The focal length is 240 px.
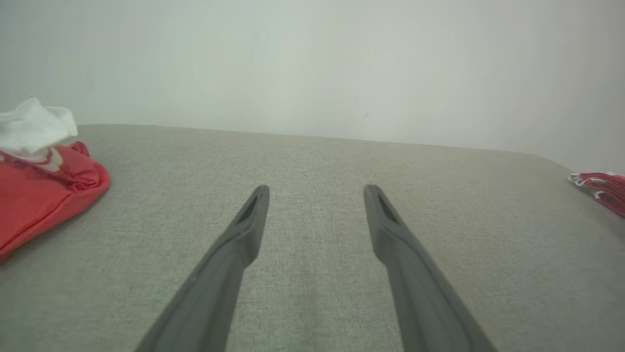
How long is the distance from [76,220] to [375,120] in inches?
22.50

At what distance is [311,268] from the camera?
187 mm

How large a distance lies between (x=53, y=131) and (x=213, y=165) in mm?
139

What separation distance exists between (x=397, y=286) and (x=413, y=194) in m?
0.240

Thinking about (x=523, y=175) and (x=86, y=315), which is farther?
(x=523, y=175)

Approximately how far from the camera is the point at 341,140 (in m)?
0.417

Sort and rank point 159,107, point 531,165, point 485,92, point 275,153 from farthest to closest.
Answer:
point 485,92 → point 159,107 → point 531,165 → point 275,153

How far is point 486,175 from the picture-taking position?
1.215 ft

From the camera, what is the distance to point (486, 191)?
32.6cm

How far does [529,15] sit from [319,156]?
617 mm

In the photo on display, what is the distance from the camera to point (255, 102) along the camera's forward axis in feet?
1.731

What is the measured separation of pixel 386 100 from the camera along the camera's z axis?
1.867 feet

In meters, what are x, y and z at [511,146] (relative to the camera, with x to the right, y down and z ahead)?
(0.598, -0.121, 0.695)

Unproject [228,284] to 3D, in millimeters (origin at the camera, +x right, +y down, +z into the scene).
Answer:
(-26, 29, 70)

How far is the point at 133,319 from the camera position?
0.142 metres

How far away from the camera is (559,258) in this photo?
0.781ft

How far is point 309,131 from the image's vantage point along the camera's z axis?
1.911ft

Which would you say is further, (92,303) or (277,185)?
(277,185)

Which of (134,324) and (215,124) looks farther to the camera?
(215,124)

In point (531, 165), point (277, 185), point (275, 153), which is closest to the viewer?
point (277, 185)

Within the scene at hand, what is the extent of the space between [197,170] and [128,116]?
0.379 meters

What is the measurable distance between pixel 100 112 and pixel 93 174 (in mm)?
398

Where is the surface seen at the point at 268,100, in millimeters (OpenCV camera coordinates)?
(-102, -193, 529)
